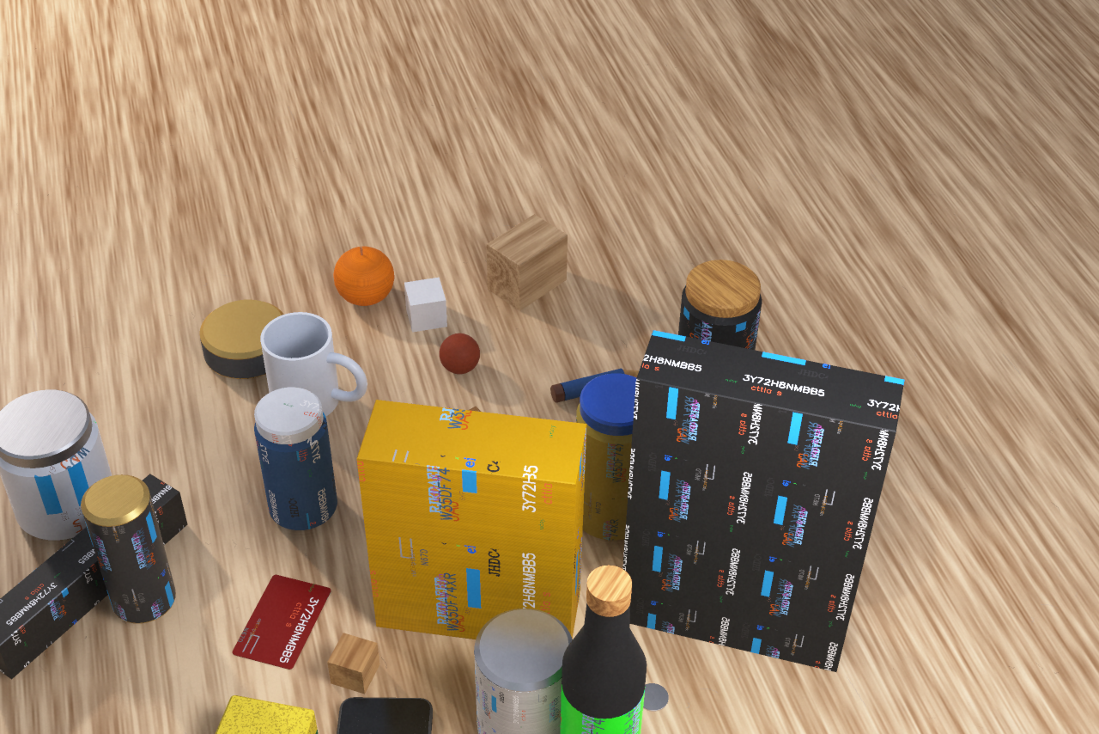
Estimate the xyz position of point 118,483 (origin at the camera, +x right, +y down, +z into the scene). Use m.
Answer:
(-0.341, 0.092, 1.189)

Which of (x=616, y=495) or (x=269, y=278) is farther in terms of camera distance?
(x=269, y=278)

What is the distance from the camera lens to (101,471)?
1.303m

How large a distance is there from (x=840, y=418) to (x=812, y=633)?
0.243 metres

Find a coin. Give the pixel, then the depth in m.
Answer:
(655, 697), 1.207 m

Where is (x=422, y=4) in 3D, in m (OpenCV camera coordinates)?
(-0.165, -0.472, 1.965)

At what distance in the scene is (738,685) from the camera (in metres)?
1.218

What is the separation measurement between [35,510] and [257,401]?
9.48 inches

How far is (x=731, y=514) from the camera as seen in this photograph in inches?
44.58

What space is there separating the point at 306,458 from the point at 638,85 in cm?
77.5

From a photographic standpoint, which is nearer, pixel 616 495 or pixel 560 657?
pixel 560 657

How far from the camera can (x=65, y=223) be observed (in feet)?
5.362

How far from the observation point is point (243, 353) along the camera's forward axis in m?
1.441

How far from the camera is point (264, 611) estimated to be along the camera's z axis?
1.265 m

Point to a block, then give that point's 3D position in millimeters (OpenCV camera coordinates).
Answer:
(526, 261), at (-23, -105, 1501)

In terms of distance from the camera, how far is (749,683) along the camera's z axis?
122.0 cm

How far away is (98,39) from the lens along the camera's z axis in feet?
6.222

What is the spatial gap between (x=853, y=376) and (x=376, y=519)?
377mm

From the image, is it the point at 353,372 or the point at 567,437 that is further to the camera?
the point at 353,372
